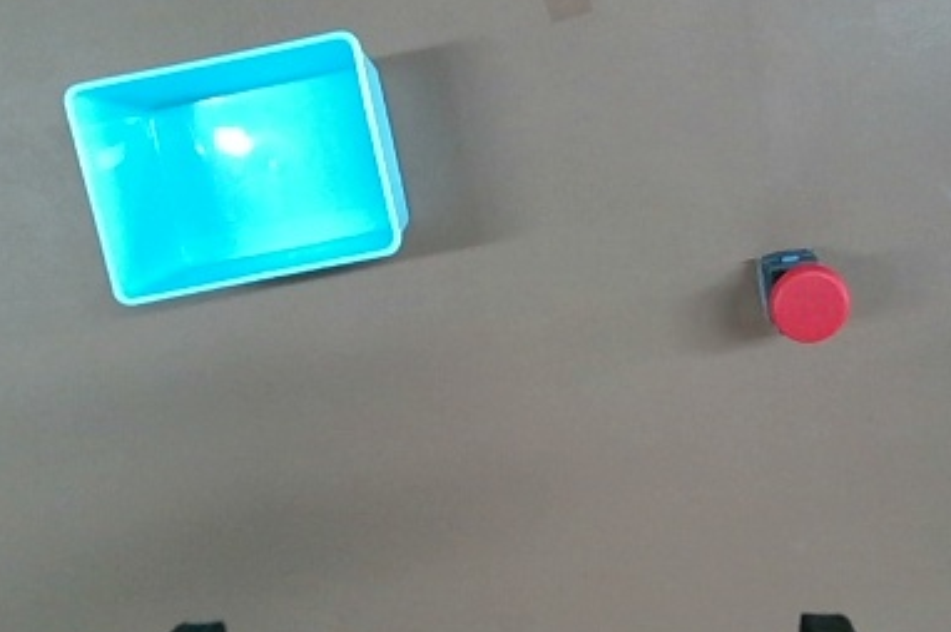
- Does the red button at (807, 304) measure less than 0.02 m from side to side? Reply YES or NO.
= NO.
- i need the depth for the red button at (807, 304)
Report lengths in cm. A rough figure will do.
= 48
